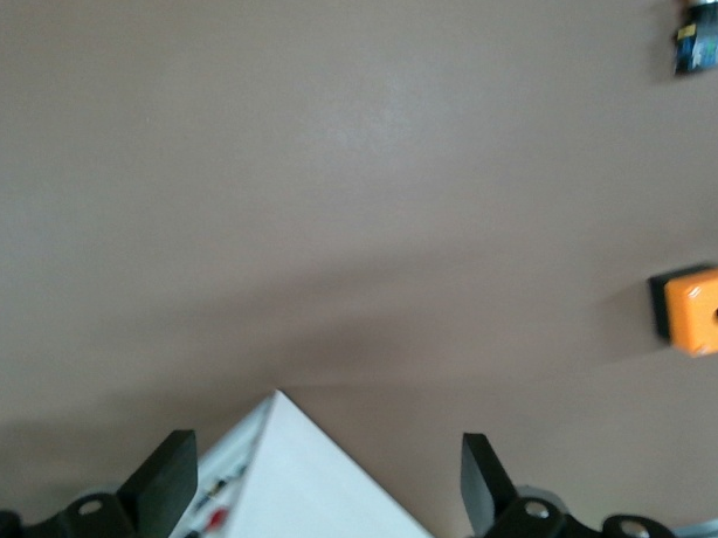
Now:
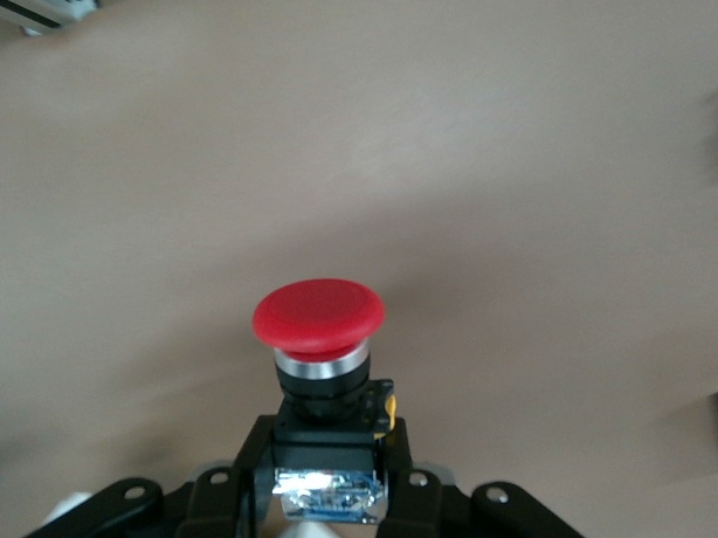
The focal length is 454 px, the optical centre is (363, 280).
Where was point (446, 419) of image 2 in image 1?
[415, 295]
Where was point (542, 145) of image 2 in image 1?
[511, 37]
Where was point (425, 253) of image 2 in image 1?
[403, 130]
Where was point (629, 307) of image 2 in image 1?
[580, 193]
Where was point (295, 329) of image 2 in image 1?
moved
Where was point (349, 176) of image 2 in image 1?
[338, 51]
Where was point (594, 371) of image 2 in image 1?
[549, 253]
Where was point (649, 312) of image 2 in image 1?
[597, 199]
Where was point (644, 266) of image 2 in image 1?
[594, 155]
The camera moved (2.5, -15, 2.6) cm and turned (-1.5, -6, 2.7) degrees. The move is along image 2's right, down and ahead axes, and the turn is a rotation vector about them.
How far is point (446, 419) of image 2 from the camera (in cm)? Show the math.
Match in image 1: (415, 295)
Lens distortion: small
Corrected for the turn = (415, 295) rotated by (1.5, 6, -2.7) degrees = (464, 280)
Disparity in y = 280 − 419 = -139 px
Pixels from centre = 280 − 280 = 0 px
Depth = (focal length × move down − pixels from centre × move ahead) / disparity = (454 × (-15) − 0 × 2.6) / (-139) = (-6810 − 0) / (-139) = -6810 / (-139) = 49.0 cm
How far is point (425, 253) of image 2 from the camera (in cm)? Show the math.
Match in image 1: (403, 130)
Lens distortion: small
Corrected for the turn = (403, 130) rotated by (1.5, 6, -2.7) degrees = (444, 112)
Disparity in y = 112 − 253 = -141 px
Pixels from centre = 112 − 280 = -168 px
Depth = (focal length × move down − pixels from centre × move ahead) / disparity = (454 × (-15) − (-168) × 2.6) / (-141) = (-6810 − (-436.8)) / (-141) = -6373.2 / (-141) = 45.2 cm
